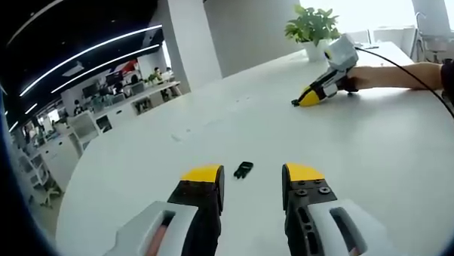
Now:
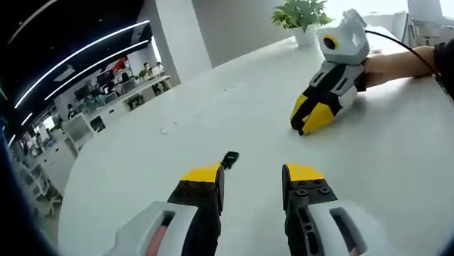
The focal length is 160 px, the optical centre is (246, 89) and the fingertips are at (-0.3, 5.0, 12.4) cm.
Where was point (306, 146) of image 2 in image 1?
[313, 152]
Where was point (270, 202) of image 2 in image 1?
[272, 205]
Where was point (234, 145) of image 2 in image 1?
[248, 155]
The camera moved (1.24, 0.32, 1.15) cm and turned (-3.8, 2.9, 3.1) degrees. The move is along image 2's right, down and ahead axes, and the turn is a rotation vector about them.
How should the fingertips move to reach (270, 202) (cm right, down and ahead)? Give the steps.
Same point in image 1: (272, 205)
Lens distortion: too large to triangulate
Depth by eye ≈ 13.3 cm
Right of the camera ≈ 2.4 cm
Down from the camera ≈ 11.5 cm
From the fingertips = (right, down, depth) − fingertips = (2.4, 11.5, 13.3) − (-0.3, 5.0, 12.4) = (2.7, 6.5, 0.9) cm
Between the fingers? no
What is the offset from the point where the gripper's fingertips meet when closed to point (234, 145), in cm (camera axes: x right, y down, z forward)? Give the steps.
Same point in image 1: (248, 155)
Lens distortion: small
Without the rotation = (248, 155) rotated by (3.8, -2.9, -3.1) degrees = (243, 143)
Shift in x = 243 − 234 = 9 px, too small to triangulate
Depth by eye ≈ 24.2 cm
Right of the camera ≈ -1.8 cm
Down from the camera ≈ 8.8 cm
From the fingertips = (right, down, depth) − fingertips = (-1.8, 8.8, 24.2) − (-0.3, 5.0, 12.4) = (-1.5, 3.8, 11.8) cm
Between the fingers? no
